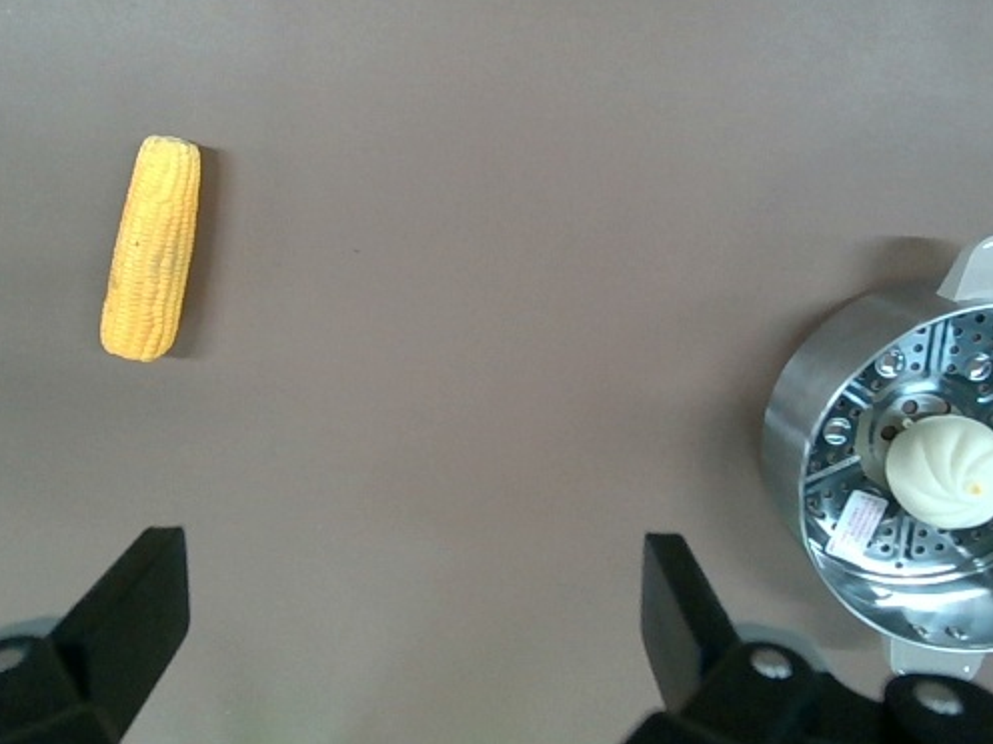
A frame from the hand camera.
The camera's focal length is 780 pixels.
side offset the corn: 19.0 cm left
